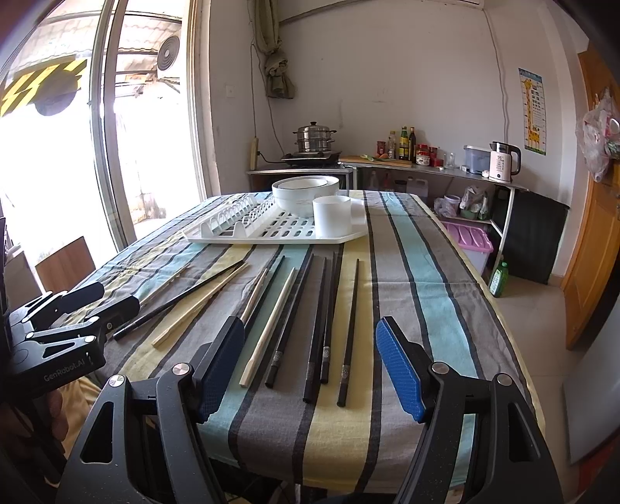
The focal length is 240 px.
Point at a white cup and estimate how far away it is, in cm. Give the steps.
Pixel: (332, 210)
Edges: (314, 218), (351, 215)
Size in pixels = √((351 - 314)² + (218 - 215)²) = 37 px
Real size ≈ 6.4 cm
Distance from the camera = focal length × real size / size in pixels = 240 × 6.4 / 37 = 41.5 cm
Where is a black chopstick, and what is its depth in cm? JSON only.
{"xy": [345, 375], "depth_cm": 18.5}
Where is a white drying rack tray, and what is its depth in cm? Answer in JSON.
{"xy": [274, 226], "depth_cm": 49.7}
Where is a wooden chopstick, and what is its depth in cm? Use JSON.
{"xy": [248, 373], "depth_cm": 19.1}
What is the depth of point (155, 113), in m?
2.150
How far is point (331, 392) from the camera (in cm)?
17.4
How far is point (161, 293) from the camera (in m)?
0.307
